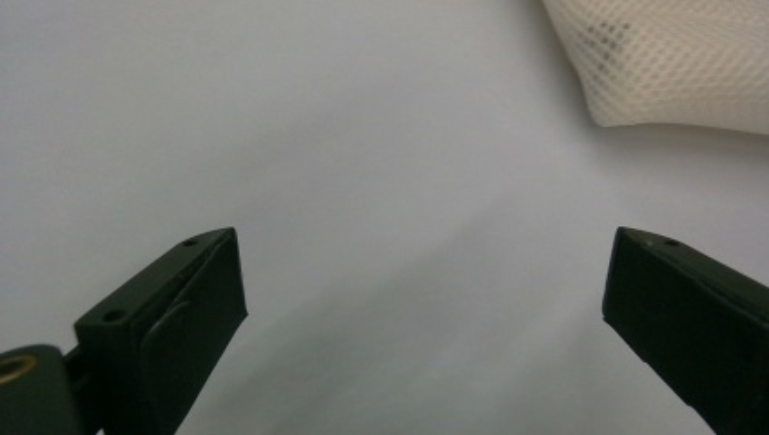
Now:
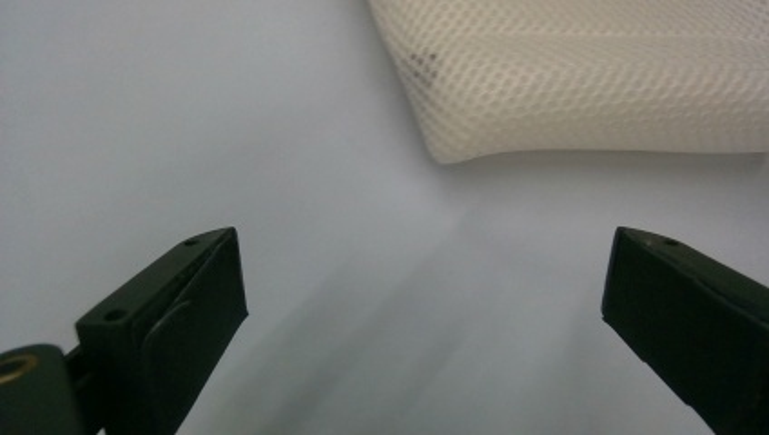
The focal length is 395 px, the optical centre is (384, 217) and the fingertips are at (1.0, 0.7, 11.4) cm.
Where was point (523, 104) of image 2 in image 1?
[699, 76]
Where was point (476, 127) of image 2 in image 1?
[648, 94]
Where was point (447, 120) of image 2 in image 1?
[619, 87]
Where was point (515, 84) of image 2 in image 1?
[694, 57]
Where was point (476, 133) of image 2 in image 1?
[646, 99]
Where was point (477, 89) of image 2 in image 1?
[656, 59]
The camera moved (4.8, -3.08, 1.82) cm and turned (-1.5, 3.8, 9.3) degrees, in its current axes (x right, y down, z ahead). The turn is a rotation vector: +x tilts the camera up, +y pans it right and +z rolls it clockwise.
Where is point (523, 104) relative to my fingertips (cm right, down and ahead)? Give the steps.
Match in image 1: (699, 76)
Lens distortion: small
Without the rotation = (699, 76) rotated by (1.5, -3.8, -9.3) degrees = (635, 26)
Shift in x = 635 - 523 = 112 px
Pixels from centre = 635 - 384 = 251 px
Depth = (focal length * move right - pixels from centre * move ahead) / shift = (395 * 4.8 - 251 * 1.82) / 112 = (1896 - 456.82) / 112 = 1439.18 / 112 = 12.8 cm
Right of the camera = (x - centre x) * depth / focal length = (523 - 384) * 12.8 / 395 = 4.5 cm
Down from the camera = (y - centre y) * depth / focal length = (104 - 217) * 12.8 / 395 = -3.7 cm
From the fingertips = (right, down, depth) - fingertips = (4.5, -3.7, 12.8) - (1.0, 0.7, 11.4) = (3.5, -4.4, 1.4) cm
Between the fingers? no
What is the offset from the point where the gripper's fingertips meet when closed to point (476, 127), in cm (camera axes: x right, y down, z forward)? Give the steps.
Match in image 1: (648, 94)
Lens distortion: small
Without the rotation = (648, 94) rotated by (1.5, -3.8, -9.3) degrees = (591, 50)
Shift in x = 591 - 476 = 115 px
Pixels from centre = 591 - 384 = 207 px
Depth = (focal length * move right - pixels from centre * move ahead) / shift = (395 * 4.8 - 207 * 1.82) / 115 = (1896 - 376.74) / 115 = 1519.26 / 115 = 13.2 cm
Right of the camera = (x - centre x) * depth / focal length = (476 - 384) * 13.2 / 395 = 3.1 cm
Down from the camera = (y - centre y) * depth / focal length = (127 - 217) * 13.2 / 395 = -3.0 cm
From the fingertips = (right, down, depth) - fingertips = (3.1, -3.0, 13.2) - (1.0, 0.7, 11.4) = (2.1, -3.7, 1.8) cm
Between the fingers? no
